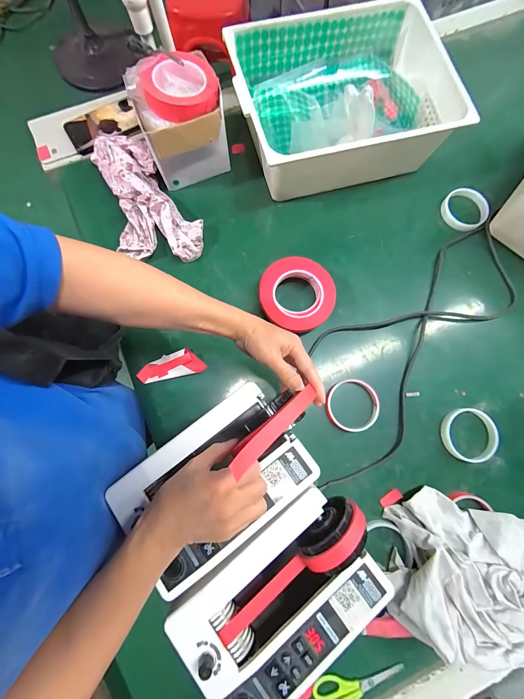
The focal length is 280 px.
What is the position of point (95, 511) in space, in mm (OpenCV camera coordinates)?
(-161, 157, 272)

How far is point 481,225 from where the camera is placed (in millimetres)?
537

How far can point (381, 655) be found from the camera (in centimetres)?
40.7

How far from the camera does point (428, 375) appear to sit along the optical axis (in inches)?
18.89

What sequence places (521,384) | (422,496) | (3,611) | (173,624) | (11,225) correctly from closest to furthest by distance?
(3,611), (11,225), (173,624), (422,496), (521,384)

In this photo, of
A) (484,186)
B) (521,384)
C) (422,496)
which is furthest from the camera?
(484,186)

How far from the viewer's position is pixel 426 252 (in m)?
0.530

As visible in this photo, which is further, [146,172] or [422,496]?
[146,172]

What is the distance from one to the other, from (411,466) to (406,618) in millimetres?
193

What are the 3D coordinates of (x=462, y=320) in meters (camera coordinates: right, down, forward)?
(0.357, -0.052, 0.501)

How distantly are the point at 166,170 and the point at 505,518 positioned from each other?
76.8 centimetres

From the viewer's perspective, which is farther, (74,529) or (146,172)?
(146,172)

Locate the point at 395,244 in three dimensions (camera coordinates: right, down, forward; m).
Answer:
(0.250, -0.197, 0.526)

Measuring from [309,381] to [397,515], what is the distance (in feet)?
0.923

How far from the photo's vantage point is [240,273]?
0.510 meters

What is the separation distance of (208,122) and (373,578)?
2.118ft

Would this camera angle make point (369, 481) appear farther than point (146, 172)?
No

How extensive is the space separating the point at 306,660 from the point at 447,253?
0.631 meters

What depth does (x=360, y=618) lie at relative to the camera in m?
0.287

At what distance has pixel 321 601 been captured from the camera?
288mm

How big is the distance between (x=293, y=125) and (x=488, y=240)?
42.2cm

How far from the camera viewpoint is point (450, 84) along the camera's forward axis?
52.4cm

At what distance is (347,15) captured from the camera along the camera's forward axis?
496 millimetres
